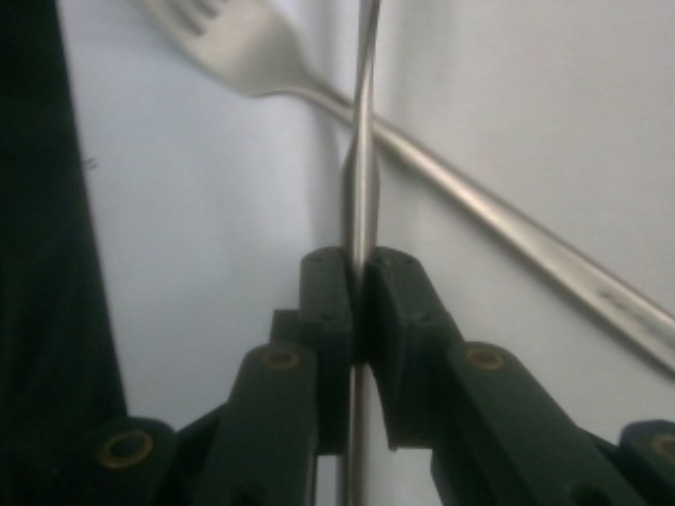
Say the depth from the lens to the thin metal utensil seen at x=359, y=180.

10.8 cm

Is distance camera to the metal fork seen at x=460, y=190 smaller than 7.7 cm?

No

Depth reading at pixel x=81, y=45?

11.7 cm

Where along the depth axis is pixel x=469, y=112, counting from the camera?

12.3 cm

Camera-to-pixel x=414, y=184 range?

12.2 cm

